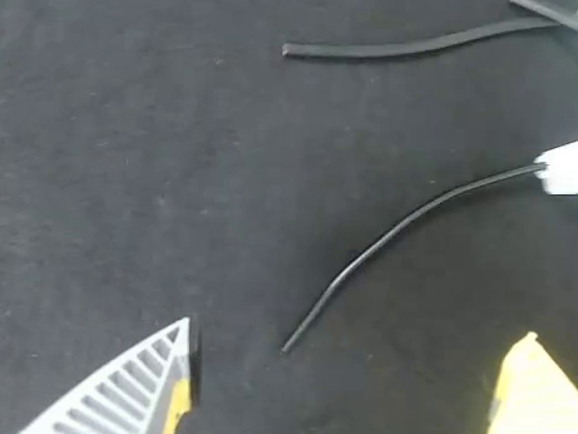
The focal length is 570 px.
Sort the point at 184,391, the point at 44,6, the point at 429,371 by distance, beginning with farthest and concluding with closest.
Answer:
the point at 429,371 > the point at 44,6 > the point at 184,391

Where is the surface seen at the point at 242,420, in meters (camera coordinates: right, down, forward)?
(-0.018, 0.080, 0.222)

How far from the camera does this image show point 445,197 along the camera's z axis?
245mm

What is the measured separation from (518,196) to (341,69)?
92 mm

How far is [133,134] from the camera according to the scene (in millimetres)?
216

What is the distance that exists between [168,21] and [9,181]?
0.086 meters

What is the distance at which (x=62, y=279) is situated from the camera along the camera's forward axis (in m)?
0.208

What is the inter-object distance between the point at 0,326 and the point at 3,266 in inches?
0.88

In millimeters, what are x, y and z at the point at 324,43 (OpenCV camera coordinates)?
(14, -70, 236)

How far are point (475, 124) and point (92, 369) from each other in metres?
0.184

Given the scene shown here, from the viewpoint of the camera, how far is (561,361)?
0.255 metres

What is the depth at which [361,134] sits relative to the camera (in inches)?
9.37

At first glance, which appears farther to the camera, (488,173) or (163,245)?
(488,173)

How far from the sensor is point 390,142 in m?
0.241

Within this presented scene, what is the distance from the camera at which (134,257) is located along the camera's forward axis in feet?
0.703

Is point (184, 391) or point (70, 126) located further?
point (70, 126)

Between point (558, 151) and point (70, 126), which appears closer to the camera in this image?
point (70, 126)

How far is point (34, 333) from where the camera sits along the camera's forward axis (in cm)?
20.5

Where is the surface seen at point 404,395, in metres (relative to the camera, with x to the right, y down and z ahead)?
(0.047, 0.073, 0.238)

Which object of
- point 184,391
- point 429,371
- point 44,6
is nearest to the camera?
point 184,391

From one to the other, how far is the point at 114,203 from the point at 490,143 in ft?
0.515

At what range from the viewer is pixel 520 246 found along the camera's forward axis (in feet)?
0.828

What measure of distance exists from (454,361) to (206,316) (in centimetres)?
10.5
